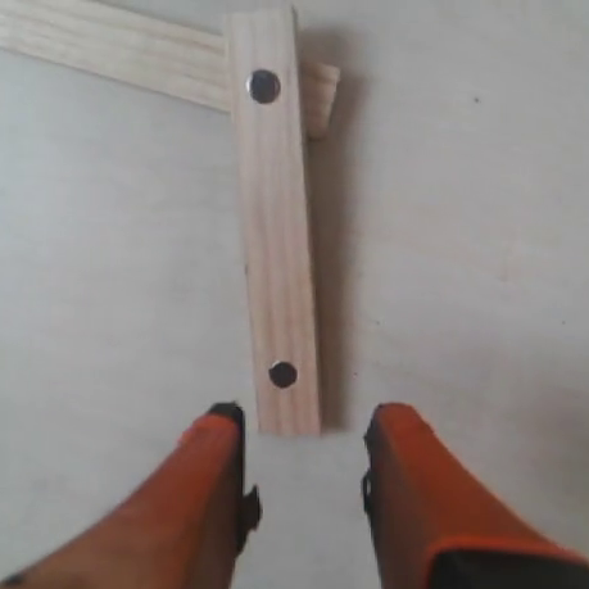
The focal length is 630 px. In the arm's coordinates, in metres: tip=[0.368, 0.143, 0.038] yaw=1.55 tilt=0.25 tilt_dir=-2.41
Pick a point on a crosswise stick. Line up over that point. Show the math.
Crosswise stick: pixel (85, 46)
Going straight down, the gripper lands at: (343, 365)
Offset right in the picture: about -0.070 m
Offset up in the picture: about 0.082 m
Picture right, in the arm's axes = (cos(yaw), sin(yaw)) = (cos(1.55), sin(1.55)) = (0.021, 1.000)
Picture up, in the arm's axes = (-sin(yaw), cos(yaw)) = (-1.000, 0.021)
Move = offset right * picture right + offset up * picture up = -0.070 * (0.021, 1.000) + 0.082 * (-1.000, 0.021) = (-0.083, -0.068) m
New position = tip + move = (0.368, 0.143) + (-0.083, -0.068) = (0.285, 0.075) m
Length of the move = sqrt((-0.083)^2 + (-0.068)^2) = 0.107 m
Lined up before moving (within 0.02 m)? 0.107 >= 0.02, so no
